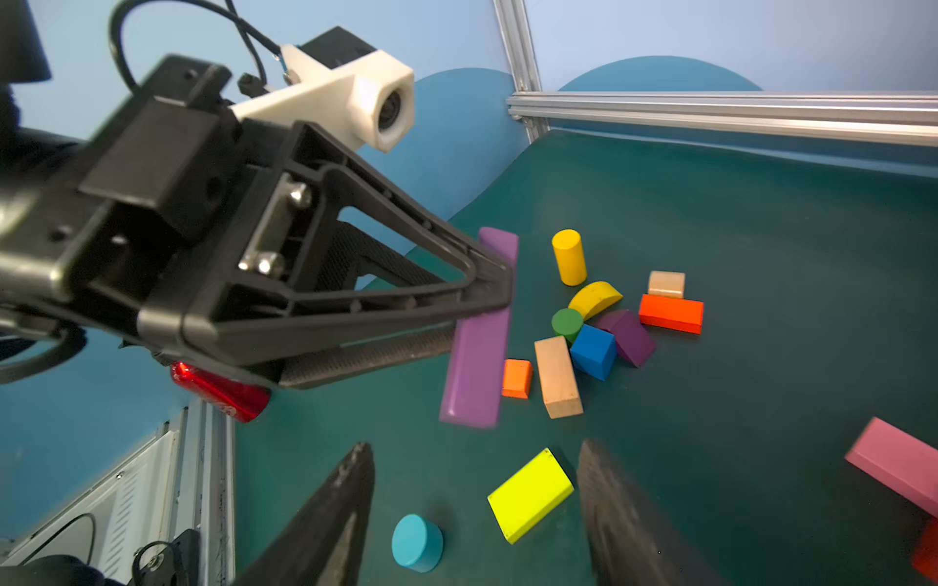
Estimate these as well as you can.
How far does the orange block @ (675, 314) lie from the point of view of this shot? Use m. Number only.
0.309

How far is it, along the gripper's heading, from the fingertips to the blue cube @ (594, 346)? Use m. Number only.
0.178

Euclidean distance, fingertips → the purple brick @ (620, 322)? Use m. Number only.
0.252

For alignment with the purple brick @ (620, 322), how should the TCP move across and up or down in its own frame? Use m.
right by 0.138; down by 0.084

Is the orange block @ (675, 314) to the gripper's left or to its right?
right

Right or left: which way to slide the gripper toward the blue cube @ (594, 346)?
right

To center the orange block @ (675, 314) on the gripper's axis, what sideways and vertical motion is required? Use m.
right by 0.192; down by 0.080

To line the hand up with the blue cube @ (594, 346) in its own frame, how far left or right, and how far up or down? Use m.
right by 0.111; down by 0.099

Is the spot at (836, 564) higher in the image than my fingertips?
no

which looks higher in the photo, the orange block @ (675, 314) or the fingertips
the orange block @ (675, 314)

